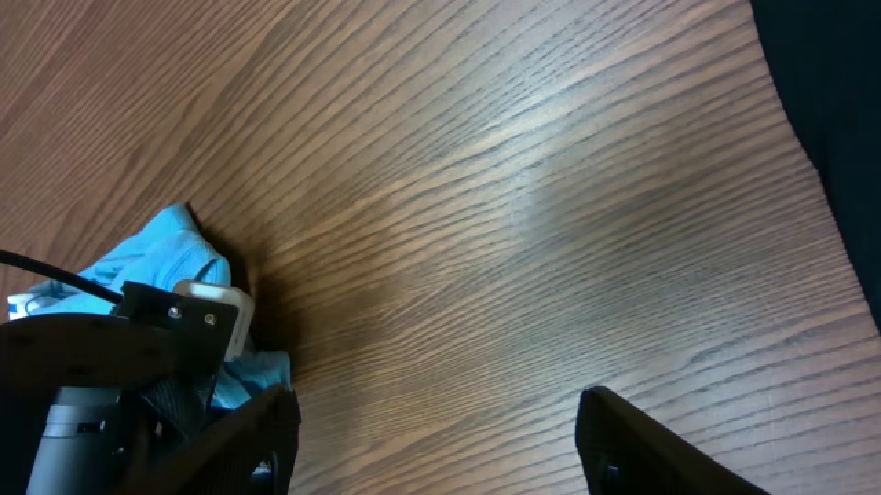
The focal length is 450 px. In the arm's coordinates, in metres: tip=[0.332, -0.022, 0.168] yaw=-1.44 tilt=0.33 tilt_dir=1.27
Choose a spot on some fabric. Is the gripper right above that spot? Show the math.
Fabric: pixel (818, 33)
Spot straight below the gripper: (530, 222)
Offset right in the image ≈ 0.117 m
Offset up in the image ≈ 0.095 m
Image right, in the arm's axes = (cos(yaw), sin(yaw)) = (cos(-1.44), sin(-1.44)) = (0.130, -0.991)
Image up, in the arm's axes = (-sin(yaw), cos(yaw)) = (0.991, 0.130)
Move = offset right × image right + offset up × image up = 0.117 × (0.130, -0.991) + 0.095 × (0.991, 0.130) = (0.109, -0.104) m
New position = tip + move = (0.332, -0.022) + (0.109, -0.104) = (0.441, -0.126) m
Length of the move = √(0.109² + (-0.104)²) = 0.151 m
Lined up (within 0.02 m)? 0.151 ≥ 0.02, so no
